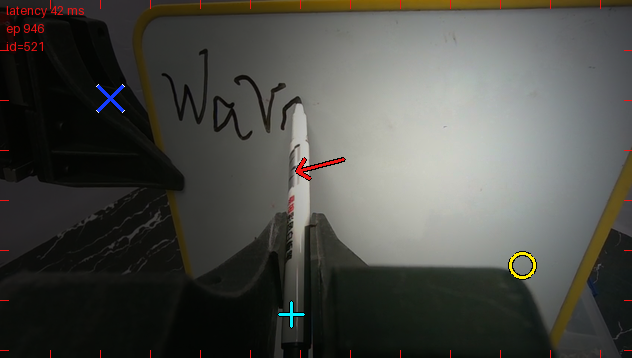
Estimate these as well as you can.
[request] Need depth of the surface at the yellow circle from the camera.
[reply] 19 cm.
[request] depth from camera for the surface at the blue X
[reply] 22 cm.
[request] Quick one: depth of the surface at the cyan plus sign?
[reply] 10 cm.
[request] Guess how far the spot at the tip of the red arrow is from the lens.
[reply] 15 cm.
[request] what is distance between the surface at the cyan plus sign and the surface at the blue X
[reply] 20 cm.
